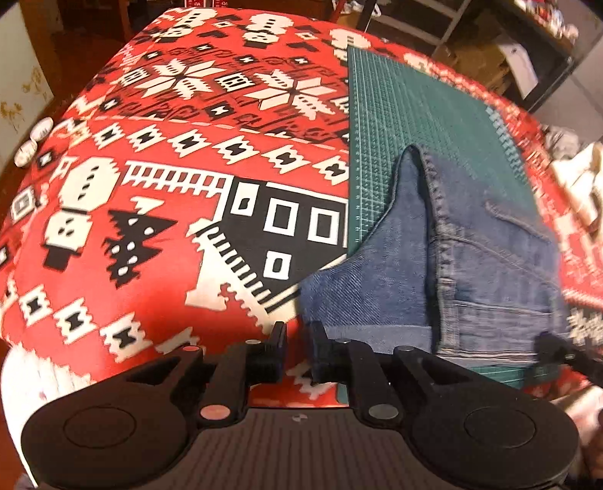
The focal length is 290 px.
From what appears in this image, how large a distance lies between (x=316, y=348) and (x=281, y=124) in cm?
21.6

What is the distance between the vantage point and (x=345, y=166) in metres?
0.25

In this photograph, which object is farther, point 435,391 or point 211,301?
point 211,301

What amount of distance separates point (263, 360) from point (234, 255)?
0.11m

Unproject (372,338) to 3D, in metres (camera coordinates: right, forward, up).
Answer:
(0.046, 0.172, -0.060)

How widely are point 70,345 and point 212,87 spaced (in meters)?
0.28

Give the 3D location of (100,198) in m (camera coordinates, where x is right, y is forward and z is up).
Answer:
(-0.166, 0.191, 0.041)

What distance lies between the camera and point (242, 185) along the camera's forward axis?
0.22 metres

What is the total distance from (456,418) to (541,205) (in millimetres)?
432

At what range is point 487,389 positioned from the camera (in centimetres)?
5.8

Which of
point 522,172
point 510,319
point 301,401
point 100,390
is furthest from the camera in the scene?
point 522,172

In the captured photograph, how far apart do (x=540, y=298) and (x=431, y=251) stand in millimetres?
144

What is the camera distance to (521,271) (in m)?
0.21

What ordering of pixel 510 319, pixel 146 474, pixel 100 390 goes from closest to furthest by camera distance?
1. pixel 146 474
2. pixel 100 390
3. pixel 510 319

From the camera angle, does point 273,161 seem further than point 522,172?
No

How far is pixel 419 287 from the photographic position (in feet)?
0.66

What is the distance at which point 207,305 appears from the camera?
180 millimetres

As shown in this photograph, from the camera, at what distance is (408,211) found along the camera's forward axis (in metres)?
0.22

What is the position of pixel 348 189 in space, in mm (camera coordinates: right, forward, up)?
(40, 239, 48)

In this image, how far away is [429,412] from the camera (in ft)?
0.18

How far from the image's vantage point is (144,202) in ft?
0.65

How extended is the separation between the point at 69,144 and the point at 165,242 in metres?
0.17
